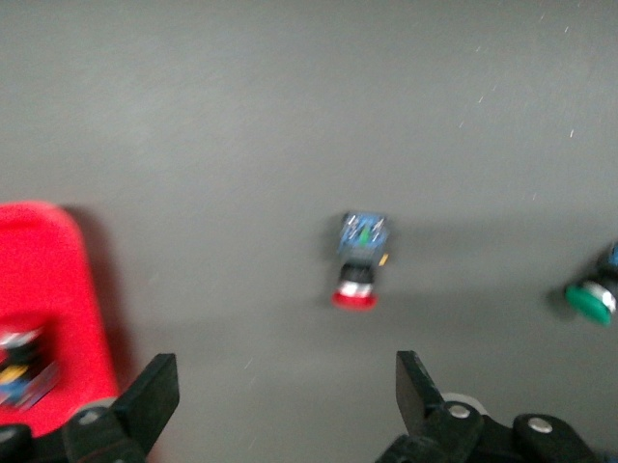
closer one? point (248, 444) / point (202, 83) point (202, 83)
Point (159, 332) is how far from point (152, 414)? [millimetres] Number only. 238
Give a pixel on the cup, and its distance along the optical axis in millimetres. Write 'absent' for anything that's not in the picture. absent
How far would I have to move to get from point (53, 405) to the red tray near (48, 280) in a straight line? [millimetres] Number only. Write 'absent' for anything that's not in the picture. 127
